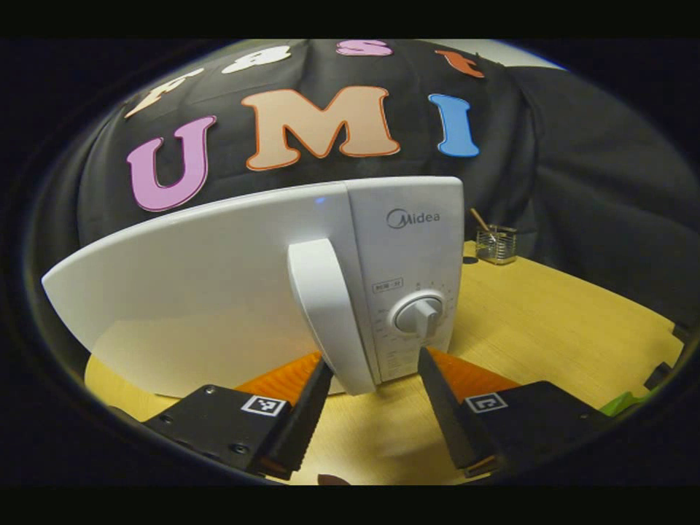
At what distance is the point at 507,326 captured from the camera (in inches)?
10.21

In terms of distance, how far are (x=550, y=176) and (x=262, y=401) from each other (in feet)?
2.686

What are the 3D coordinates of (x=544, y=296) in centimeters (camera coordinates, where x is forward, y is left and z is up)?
(30.0, -34.0, -6.7)

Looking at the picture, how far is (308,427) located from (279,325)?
0.261 feet

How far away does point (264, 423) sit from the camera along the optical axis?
0.058 m

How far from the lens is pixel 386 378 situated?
0.191 metres

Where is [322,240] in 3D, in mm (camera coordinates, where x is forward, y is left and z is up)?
(123, 15, 13)

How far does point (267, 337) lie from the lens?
148mm

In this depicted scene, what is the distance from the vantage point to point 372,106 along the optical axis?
0.420 m

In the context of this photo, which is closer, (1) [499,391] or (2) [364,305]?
(1) [499,391]

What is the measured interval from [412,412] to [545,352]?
188 mm

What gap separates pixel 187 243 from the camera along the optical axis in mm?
113

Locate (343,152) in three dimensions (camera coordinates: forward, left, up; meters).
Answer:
(0.465, 0.020, 0.277)

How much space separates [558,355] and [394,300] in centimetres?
24.8

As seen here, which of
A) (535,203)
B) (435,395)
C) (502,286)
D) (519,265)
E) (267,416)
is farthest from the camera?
(535,203)

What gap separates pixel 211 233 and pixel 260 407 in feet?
0.334

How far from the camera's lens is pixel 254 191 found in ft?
1.531

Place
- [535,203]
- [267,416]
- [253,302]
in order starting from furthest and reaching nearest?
[535,203], [253,302], [267,416]

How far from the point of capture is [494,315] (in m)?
0.290

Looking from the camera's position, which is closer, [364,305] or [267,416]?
[267,416]

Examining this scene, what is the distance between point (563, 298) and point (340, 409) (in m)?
0.407

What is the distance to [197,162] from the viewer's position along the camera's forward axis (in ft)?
1.330

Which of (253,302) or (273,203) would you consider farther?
(253,302)
